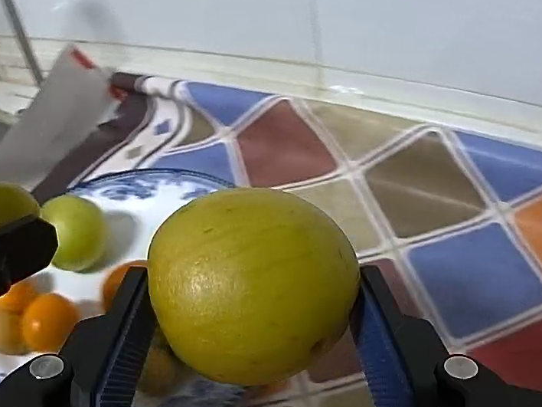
In the picture, would the blue-patterned plate @ [137, 201] be moved right or left to get to the larger yellow-green fruit @ [252, 273]?
Answer:
Right
Relative to the blue-patterned plate @ [137, 201], how far left/right, up/down and forward/back is the small fruit @ [77, 221], using the camera's directions?
Answer:
Left 2.4 cm, down 0.7 cm and back 5.9 cm
hey, quick one: if someone slid the larger yellow-green fruit @ [252, 273] over to the small fruit @ [77, 221], would it be getting closer to the camera or farther from it?
Answer:
Farther
Is the larger yellow-green fruit @ [252, 273] too wide to grasp if the fingers open to 3.1 cm? Write 1 for yes and 0 for no.
Answer:
1
